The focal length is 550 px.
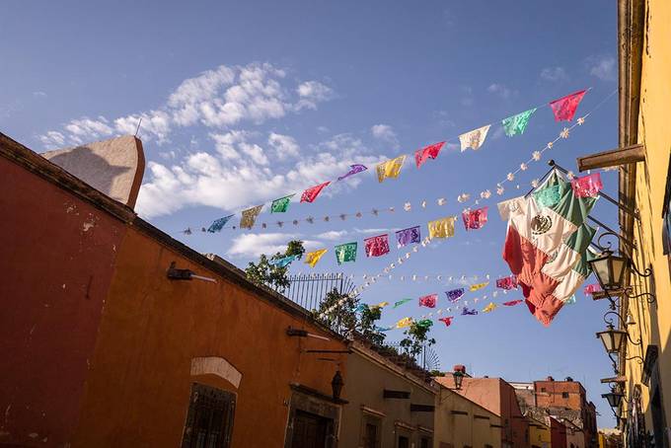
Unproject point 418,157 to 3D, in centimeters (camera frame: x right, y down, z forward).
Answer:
(127, -101, 841)

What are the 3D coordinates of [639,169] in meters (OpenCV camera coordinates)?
(3.95, -0.71, 7.16)

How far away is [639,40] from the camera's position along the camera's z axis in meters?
5.93

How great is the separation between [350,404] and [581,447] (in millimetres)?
37605

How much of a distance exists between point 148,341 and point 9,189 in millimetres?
2283

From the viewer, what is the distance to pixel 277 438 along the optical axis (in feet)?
28.5

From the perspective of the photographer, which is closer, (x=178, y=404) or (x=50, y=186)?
(x=50, y=186)

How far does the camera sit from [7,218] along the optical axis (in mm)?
4855

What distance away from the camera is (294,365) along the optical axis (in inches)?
369

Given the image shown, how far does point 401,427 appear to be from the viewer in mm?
13633

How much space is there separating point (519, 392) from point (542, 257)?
43.1 m

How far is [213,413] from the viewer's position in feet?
23.9

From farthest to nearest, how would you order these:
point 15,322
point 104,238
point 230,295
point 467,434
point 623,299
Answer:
point 467,434
point 623,299
point 230,295
point 104,238
point 15,322

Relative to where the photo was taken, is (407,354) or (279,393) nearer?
(279,393)

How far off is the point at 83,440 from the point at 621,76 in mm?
7283

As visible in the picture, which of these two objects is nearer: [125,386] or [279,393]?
[125,386]

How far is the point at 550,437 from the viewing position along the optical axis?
3297cm

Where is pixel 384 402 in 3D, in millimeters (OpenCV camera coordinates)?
(1142, 4166, 12914)

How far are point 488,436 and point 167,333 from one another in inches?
732

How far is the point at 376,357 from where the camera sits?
1267 centimetres

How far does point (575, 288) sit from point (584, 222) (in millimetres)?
837

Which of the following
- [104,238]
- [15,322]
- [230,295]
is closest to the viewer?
[15,322]

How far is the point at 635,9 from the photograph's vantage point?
18.4 feet
